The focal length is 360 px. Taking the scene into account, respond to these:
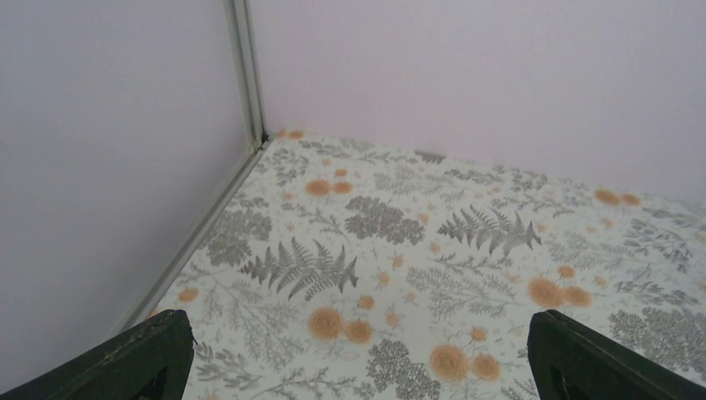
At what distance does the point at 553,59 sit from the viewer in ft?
1.704

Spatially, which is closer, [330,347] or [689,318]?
[330,347]

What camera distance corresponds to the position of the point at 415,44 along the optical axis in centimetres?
55.1

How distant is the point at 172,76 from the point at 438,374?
48.6 cm

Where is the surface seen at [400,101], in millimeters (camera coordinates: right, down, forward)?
(79, -169, 624)

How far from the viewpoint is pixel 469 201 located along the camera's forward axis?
592mm

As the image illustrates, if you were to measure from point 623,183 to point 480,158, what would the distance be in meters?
0.248

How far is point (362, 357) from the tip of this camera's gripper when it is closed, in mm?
336

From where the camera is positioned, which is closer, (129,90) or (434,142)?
(129,90)

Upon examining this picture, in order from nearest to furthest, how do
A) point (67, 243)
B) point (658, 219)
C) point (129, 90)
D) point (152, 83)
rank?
point (67, 243)
point (129, 90)
point (152, 83)
point (658, 219)

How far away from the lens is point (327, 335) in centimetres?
41.6

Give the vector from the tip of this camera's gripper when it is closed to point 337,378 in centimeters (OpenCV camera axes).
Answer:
(-2.0, 15.6, 28.6)

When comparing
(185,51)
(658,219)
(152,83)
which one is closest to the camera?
(152,83)

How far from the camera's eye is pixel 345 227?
537 mm

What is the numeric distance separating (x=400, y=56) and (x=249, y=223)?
0.350 meters

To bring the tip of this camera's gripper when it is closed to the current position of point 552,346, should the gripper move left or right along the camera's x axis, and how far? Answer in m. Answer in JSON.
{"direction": "right", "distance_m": 0.044}

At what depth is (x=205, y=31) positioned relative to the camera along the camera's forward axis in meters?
0.513

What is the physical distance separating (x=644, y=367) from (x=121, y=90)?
1.553ft

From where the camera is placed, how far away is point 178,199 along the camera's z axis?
525 millimetres

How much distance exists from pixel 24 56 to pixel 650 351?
2.284ft

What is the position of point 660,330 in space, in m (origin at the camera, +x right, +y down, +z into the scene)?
(0.377, 0.162, 0.440)

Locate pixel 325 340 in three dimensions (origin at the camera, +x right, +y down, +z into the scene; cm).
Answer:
(-3.4, 16.2, 41.2)

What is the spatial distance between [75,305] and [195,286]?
12.1 cm

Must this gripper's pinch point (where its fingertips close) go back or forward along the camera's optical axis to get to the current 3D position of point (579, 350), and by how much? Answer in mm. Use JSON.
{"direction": "back", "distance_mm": 22}

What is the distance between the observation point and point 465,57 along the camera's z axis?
0.546 metres

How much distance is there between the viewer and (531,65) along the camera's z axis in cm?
53.1

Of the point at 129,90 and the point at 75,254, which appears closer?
the point at 75,254
